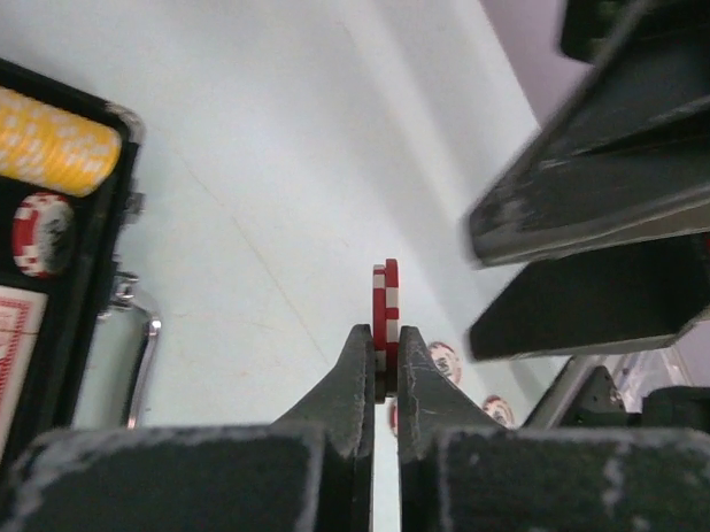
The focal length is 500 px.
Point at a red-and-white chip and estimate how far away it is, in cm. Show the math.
Pixel: (44, 224)
Edge pixels: (43, 192), (43, 277)
Size in the image = 277 - 192 = 85 px
Physical size ≈ 3.9 cm
Depth = focal length × physical size / size in the image = 500 × 3.9 / 85 = 22.9 cm
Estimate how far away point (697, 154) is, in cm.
11.4
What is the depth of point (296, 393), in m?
0.325
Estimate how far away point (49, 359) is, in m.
0.214
